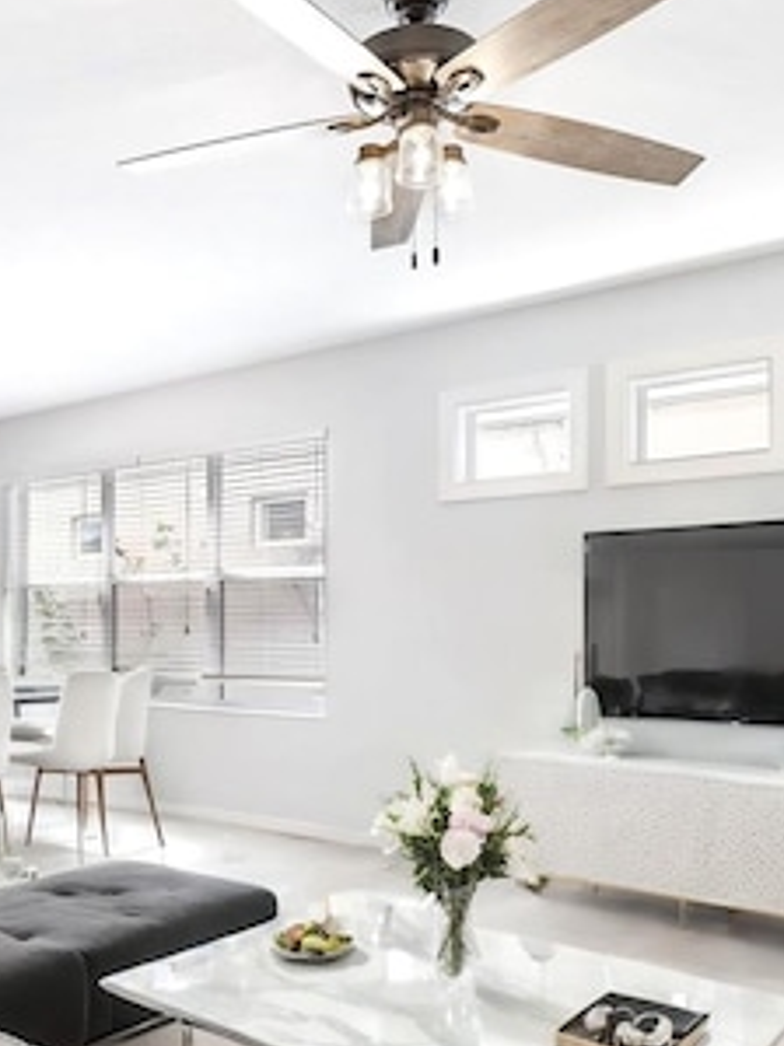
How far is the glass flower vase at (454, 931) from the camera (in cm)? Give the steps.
Edges: (458, 886), (450, 977)
Real span ≈ 19.5 cm
Apparent span = sqrt((458 - 450)^2 + (977 - 886)^2) = 91 px
Focal length ≈ 1040 px
Distance from the camera = focal length * real span / apparent span = 1040 * 19.5 / 91 = 222.9 cm
